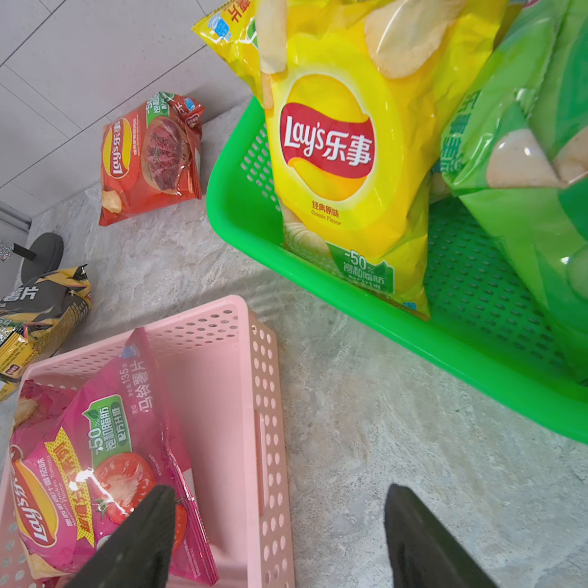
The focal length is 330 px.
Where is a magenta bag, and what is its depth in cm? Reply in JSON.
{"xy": [95, 452], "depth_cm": 28.9}
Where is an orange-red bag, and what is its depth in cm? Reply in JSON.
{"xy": [151, 139], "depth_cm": 43.8}
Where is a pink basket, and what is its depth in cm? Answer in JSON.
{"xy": [213, 346], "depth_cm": 36.9}
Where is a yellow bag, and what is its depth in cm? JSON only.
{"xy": [370, 68], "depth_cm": 17.0}
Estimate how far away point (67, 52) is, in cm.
45.1
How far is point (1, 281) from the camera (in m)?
0.74
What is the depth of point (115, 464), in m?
0.29
